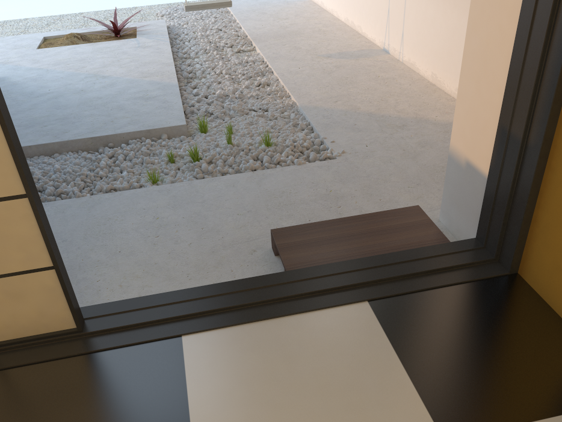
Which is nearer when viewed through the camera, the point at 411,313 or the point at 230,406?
the point at 230,406

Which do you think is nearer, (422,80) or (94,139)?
(94,139)

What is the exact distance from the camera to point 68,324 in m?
1.78

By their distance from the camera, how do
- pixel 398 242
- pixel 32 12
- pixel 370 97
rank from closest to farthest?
pixel 398 242, pixel 370 97, pixel 32 12

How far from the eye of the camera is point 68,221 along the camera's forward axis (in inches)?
107

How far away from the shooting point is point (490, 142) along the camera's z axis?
2049 millimetres

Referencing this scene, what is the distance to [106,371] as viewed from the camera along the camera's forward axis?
5.42 ft

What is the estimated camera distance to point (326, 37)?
18.2 ft

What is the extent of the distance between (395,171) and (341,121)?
789 millimetres

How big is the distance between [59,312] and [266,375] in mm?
733

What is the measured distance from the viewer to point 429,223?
7.69 ft

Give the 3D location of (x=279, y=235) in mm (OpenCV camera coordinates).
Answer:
(-7, 109, 2323)

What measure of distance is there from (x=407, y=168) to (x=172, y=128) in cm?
157

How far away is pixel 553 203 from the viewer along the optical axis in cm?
173

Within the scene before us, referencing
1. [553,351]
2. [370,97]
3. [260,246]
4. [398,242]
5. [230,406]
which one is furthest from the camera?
[370,97]

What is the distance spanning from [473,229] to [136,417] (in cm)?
153

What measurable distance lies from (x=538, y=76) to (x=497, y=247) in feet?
2.08

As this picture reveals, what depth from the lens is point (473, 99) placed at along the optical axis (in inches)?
83.7

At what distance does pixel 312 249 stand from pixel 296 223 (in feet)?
1.27

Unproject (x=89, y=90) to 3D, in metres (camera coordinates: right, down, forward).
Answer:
(-1.53, -0.96, 4.32)

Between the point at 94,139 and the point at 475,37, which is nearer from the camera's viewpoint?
the point at 475,37

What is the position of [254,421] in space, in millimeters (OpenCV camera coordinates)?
(-76, 597, 1464)

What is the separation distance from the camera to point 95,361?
1692mm
